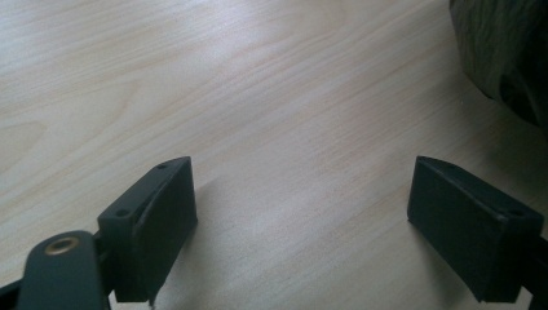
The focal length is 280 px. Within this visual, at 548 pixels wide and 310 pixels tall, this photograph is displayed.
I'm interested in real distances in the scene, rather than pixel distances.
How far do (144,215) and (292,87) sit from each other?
0.108 meters

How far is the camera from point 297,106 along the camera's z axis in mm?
149

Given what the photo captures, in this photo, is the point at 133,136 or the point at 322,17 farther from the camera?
the point at 322,17

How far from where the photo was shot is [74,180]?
13.1cm

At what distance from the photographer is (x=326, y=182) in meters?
0.132

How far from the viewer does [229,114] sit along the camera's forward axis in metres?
0.147

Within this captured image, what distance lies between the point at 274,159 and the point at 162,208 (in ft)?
0.222

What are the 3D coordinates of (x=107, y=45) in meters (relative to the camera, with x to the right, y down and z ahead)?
(-0.101, -0.066, 0.168)

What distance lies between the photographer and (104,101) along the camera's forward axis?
0.493 ft

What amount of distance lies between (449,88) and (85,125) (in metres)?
0.197

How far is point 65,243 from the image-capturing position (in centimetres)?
6.3

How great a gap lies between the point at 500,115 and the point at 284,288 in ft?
0.469

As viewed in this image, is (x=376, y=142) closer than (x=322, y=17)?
Yes

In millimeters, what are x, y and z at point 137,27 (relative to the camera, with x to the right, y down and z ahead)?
(-86, -80, 175)

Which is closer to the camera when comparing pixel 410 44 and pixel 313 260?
pixel 313 260

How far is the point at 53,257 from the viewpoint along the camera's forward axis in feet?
0.193

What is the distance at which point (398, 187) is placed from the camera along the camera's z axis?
13.1 centimetres

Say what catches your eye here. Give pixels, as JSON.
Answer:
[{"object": "bag", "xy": [511, 58]}]
